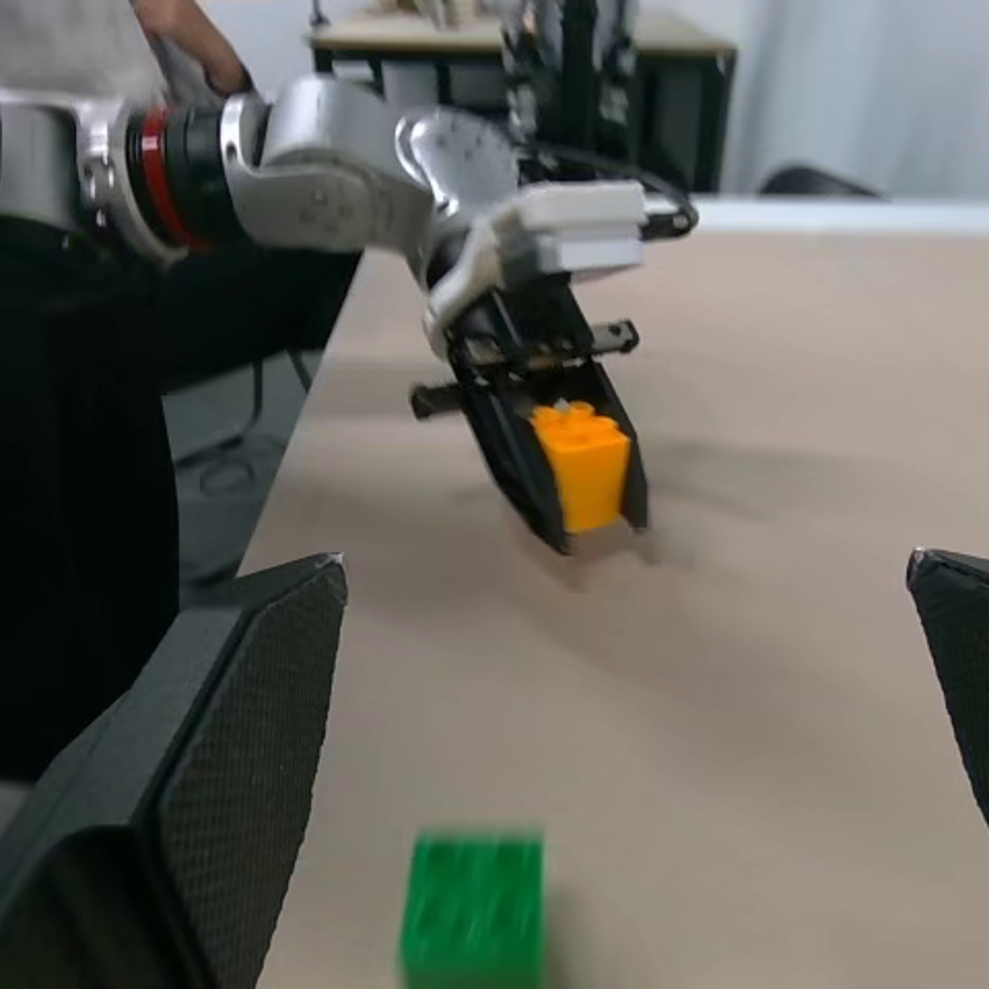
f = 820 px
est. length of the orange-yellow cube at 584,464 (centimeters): 4.9
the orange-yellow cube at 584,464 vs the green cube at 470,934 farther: orange-yellow cube
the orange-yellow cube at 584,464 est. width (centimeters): 2.9
